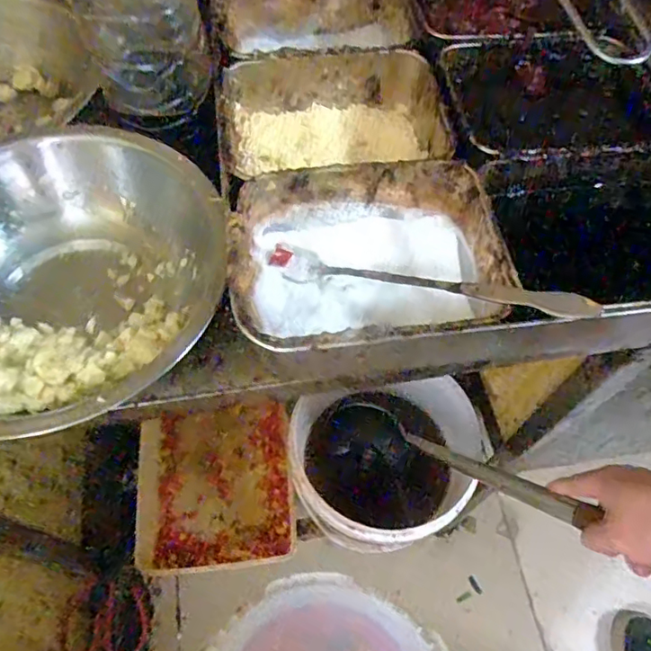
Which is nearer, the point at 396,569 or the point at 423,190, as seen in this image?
the point at 423,190

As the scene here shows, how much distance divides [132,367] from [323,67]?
23.2cm

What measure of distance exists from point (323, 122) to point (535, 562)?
3.018ft

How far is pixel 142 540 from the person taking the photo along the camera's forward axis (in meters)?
0.782

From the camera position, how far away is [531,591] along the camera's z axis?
3.278 ft

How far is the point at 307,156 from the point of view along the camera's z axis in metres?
0.385

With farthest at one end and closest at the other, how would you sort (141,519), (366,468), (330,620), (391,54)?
(141,519), (366,468), (330,620), (391,54)

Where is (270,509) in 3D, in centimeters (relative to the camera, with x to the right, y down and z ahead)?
(-8.1, 27.0, 83.1)

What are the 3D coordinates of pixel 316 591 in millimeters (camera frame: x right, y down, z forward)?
(-9, 263, 560)

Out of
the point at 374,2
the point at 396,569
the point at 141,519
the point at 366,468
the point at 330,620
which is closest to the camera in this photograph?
the point at 374,2

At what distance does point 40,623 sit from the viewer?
69.4cm

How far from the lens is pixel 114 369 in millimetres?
294

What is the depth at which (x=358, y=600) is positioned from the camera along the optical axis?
55.7 centimetres

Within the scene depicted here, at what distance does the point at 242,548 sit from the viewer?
805 mm

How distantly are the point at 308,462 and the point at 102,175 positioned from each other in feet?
1.350

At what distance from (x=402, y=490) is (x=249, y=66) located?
0.474m

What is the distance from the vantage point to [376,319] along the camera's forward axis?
0.334 m

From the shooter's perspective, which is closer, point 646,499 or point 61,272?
point 61,272

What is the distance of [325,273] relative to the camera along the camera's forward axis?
1.117ft

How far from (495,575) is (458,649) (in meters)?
0.141

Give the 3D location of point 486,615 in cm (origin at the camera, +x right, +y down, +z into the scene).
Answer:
(27.9, 50.4, 98.2)

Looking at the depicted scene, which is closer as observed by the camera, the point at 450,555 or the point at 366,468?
the point at 366,468

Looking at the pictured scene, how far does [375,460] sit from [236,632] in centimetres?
23.3
